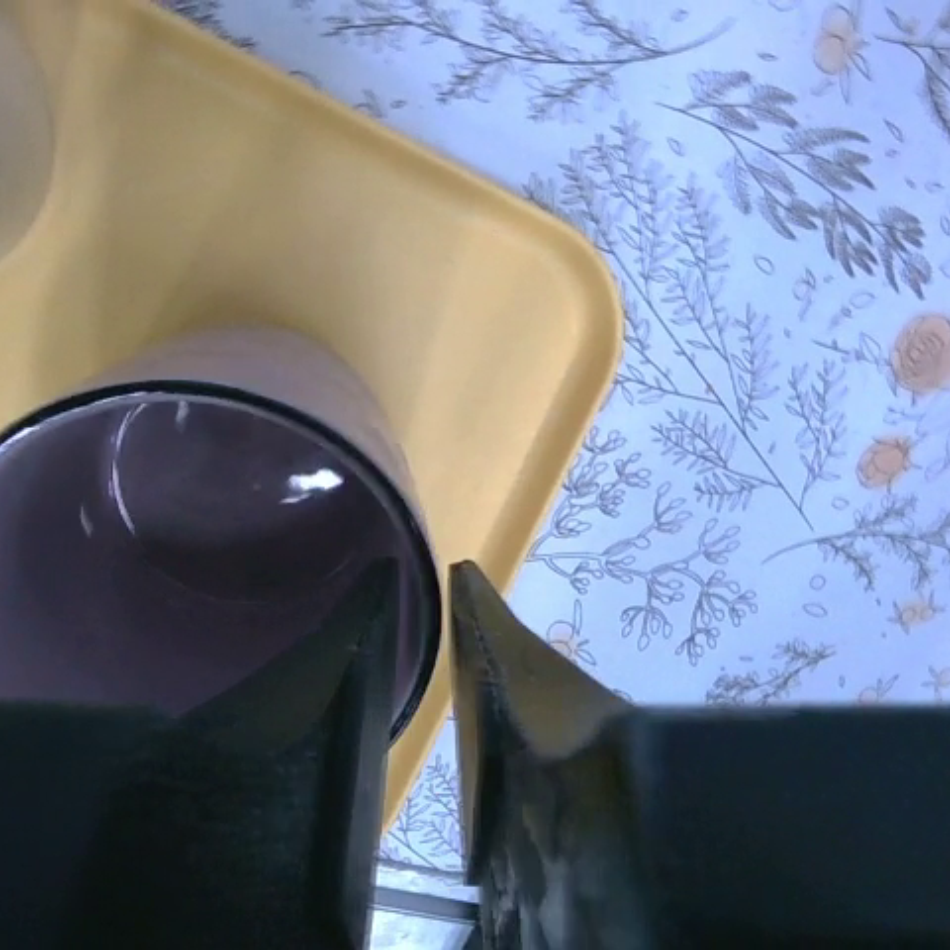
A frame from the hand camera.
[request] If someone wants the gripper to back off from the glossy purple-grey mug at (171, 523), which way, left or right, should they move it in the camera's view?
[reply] Right.
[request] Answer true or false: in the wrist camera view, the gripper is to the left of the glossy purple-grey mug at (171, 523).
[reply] False.
